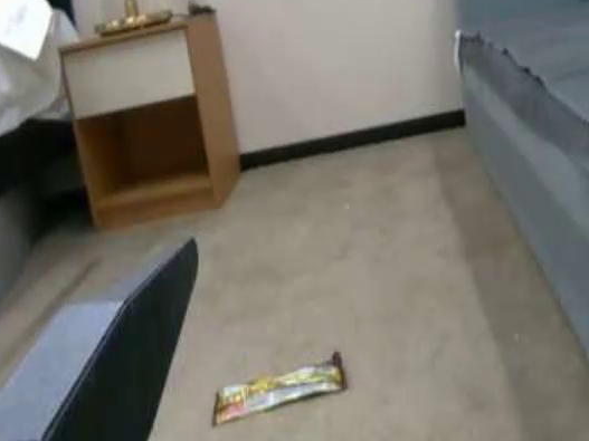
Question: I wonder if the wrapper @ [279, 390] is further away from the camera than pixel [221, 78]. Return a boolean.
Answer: False

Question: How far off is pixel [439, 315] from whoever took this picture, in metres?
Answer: Close to 0.964 metres.

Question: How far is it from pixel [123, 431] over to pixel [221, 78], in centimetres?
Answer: It comes to 185.6 centimetres.

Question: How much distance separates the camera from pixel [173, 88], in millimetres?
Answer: About 1670 millimetres from the camera.

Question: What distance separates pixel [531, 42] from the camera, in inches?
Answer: I'd say 39.0 inches.

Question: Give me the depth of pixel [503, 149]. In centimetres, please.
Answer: Estimated at 102.1 centimetres.

